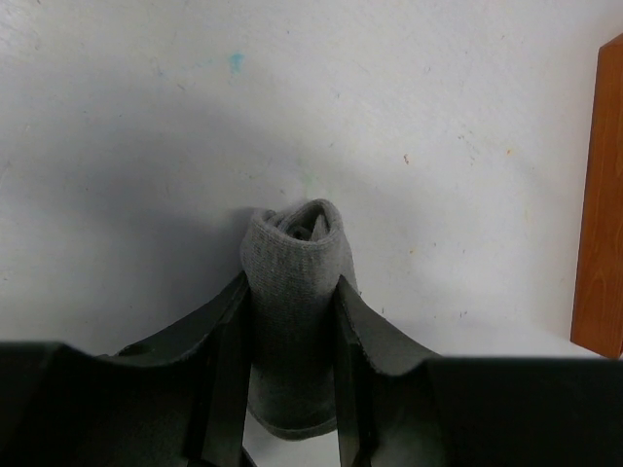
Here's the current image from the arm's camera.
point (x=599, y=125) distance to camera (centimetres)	33
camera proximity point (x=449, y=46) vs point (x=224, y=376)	point (x=224, y=376)
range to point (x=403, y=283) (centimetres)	23
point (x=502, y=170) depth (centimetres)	26
